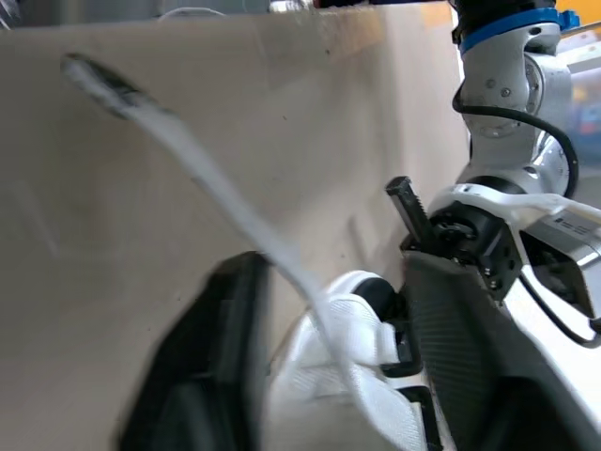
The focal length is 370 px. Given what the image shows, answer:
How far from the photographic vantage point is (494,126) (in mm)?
240

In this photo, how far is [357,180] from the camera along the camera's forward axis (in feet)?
0.855

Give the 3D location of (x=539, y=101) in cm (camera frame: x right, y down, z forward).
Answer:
(14.9, -7.9, 22.2)

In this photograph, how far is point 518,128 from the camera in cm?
23.1

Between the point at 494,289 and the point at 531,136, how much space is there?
0.340ft

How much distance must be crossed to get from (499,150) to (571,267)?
107 millimetres

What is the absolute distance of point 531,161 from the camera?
23.2 cm

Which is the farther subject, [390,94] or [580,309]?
[390,94]

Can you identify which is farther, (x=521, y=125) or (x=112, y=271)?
(x=521, y=125)

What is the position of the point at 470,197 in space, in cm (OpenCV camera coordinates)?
(10.1, -1.8, 21.4)

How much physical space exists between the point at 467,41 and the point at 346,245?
161 mm

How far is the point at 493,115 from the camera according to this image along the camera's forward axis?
0.235 m

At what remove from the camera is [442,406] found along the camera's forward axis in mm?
77

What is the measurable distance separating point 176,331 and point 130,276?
5.8cm

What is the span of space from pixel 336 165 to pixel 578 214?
13.2cm

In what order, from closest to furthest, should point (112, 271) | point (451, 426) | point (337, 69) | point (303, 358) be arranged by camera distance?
1. point (451, 426)
2. point (112, 271)
3. point (303, 358)
4. point (337, 69)

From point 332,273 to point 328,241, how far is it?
2.0cm

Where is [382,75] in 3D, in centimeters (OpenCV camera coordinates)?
(7.0, -12.8, 30.4)

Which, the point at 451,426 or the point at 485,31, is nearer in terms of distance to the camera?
the point at 451,426

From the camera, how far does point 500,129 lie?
0.238 meters

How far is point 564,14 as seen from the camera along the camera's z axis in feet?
0.762

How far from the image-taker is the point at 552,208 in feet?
0.602

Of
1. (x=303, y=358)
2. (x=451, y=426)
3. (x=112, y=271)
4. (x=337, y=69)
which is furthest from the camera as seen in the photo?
(x=337, y=69)
